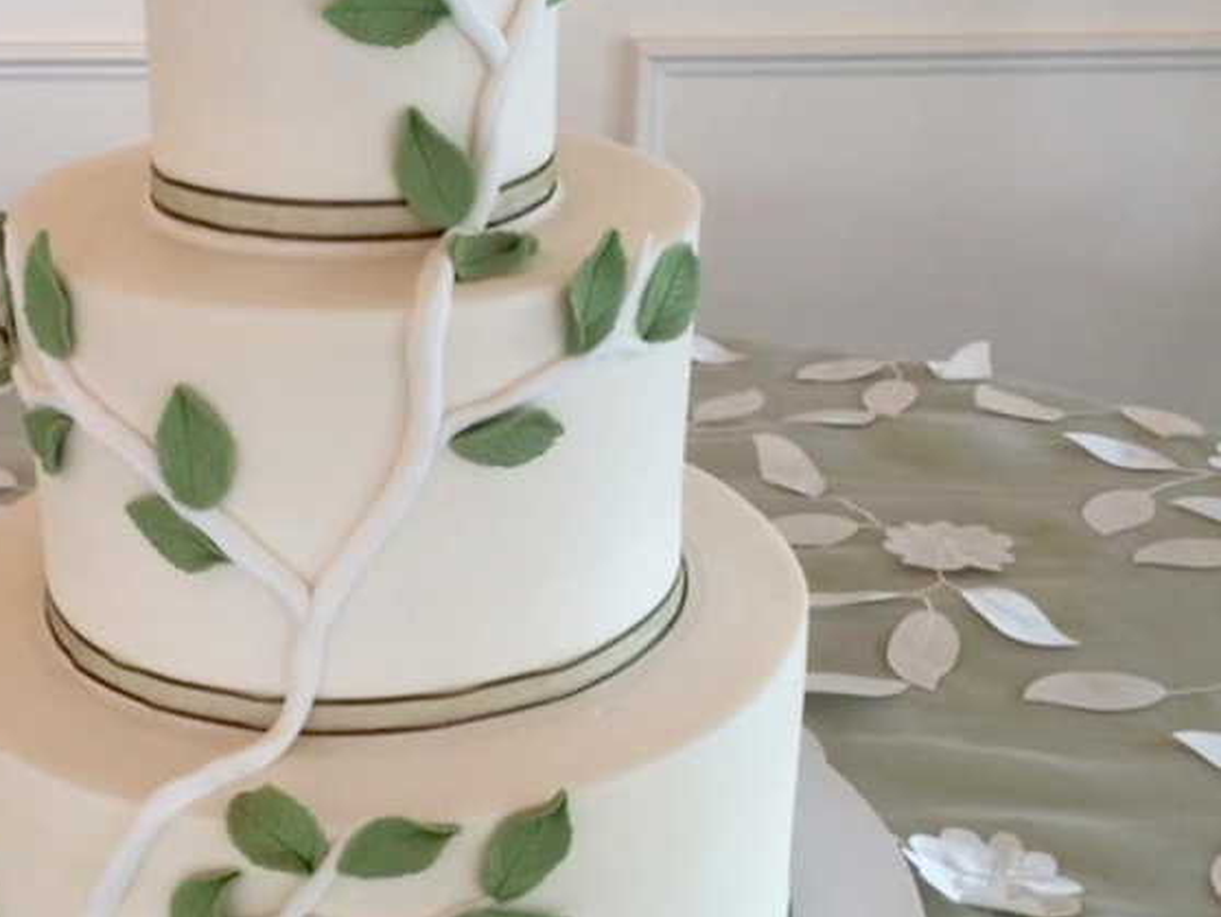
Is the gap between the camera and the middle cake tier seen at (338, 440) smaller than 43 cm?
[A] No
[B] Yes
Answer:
A
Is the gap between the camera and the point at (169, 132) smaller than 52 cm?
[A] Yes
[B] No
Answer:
B
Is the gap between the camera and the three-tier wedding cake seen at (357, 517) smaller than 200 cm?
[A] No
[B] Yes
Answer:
B
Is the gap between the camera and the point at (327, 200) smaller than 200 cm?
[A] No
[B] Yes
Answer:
B
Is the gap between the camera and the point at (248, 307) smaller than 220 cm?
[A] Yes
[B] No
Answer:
A
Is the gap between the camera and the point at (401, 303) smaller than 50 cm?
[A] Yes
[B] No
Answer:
B
